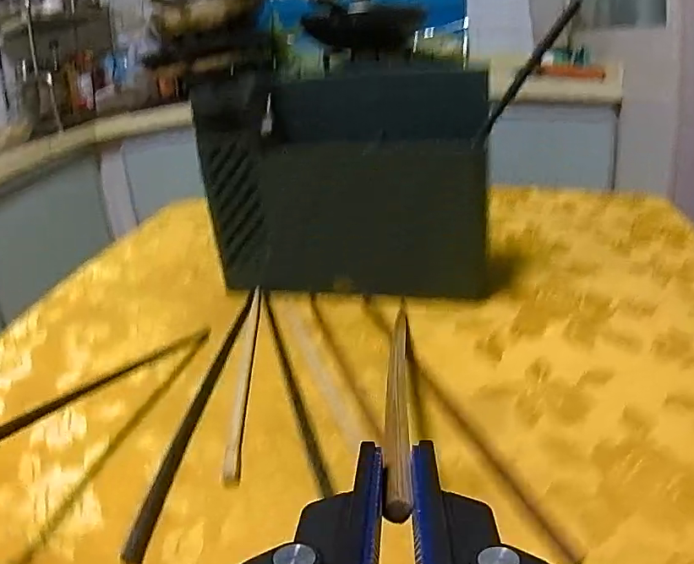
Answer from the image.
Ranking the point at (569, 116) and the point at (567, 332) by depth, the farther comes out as the point at (569, 116).
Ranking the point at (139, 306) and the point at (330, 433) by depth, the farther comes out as the point at (139, 306).
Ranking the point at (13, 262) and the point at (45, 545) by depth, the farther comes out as the point at (13, 262).
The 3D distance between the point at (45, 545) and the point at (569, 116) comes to 106.4 centimetres.
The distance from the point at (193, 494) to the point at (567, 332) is 24.3 centimetres.
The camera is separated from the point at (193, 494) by 22.5 centimetres.
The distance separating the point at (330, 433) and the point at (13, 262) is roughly 93.0 centimetres.
